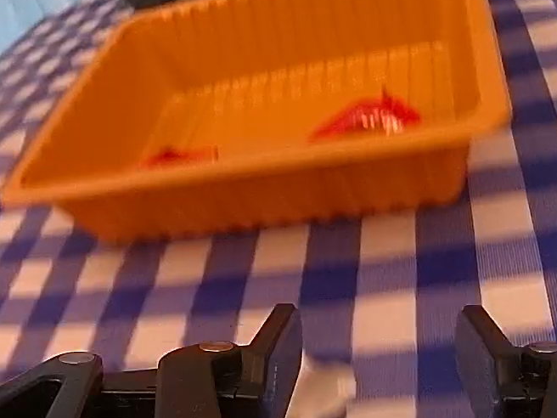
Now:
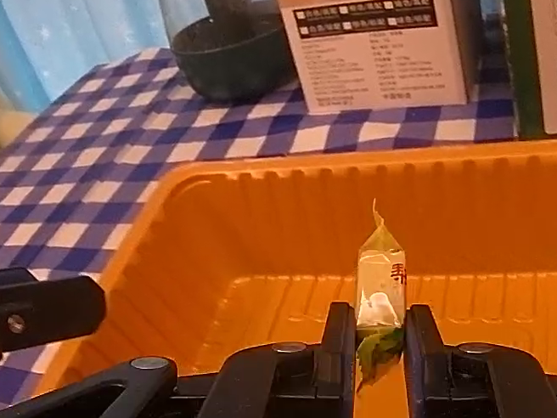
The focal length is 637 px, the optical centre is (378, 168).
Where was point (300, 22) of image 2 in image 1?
out of view
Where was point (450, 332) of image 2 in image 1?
[326, 93]
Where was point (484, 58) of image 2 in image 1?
out of view
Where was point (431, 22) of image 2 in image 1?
out of view
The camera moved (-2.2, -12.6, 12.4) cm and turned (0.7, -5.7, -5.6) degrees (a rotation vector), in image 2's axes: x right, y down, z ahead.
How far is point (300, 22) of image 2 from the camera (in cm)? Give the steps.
Match in image 1: out of view, so can't triangulate
Estimated depth: about 48.2 cm
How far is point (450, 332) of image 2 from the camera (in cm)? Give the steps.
Match in image 1: (326, 93)
Lens distortion: small
Without the rotation = (326, 93) rotated by (-0.7, 5.7, 5.6) degrees = (397, 99)
Disparity in y = 99 - 332 = -233 px
Pixels from centre = 99 - 168 = -69 px
Depth = (focal length * move down - pixels from centre * move ahead) / disparity = (637 * (-12.6) - (-69) * 12.4) / (-233) = (-8026.2 - (-855.6)) / (-233) = -7170.6 / (-233) = 30.8 cm
